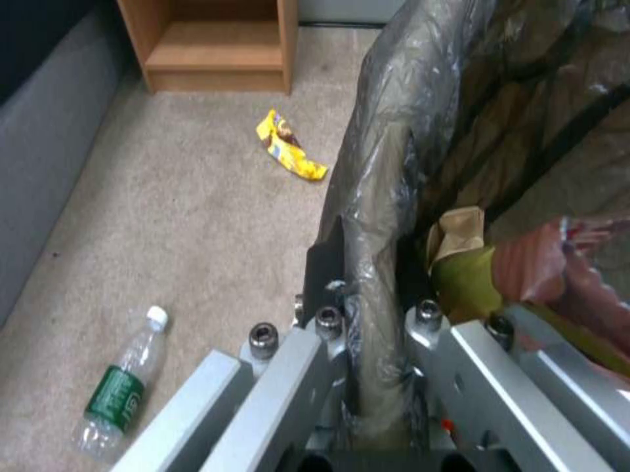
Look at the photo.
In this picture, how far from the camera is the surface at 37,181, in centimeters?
60.4 cm
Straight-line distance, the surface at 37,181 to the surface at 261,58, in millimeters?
541 mm
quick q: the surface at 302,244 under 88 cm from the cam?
yes
